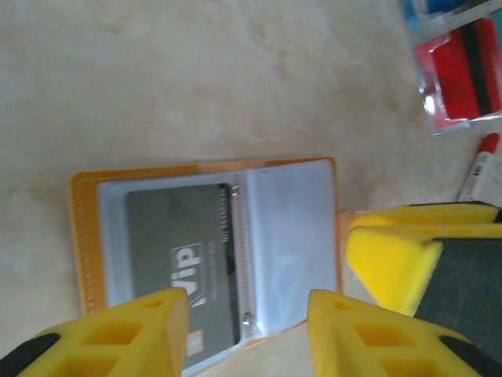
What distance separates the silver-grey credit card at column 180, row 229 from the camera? 14.3 centimetres.
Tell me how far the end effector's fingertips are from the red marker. 36.2 centimetres.
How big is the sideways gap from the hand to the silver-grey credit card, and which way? Left: 3.1 centimetres.
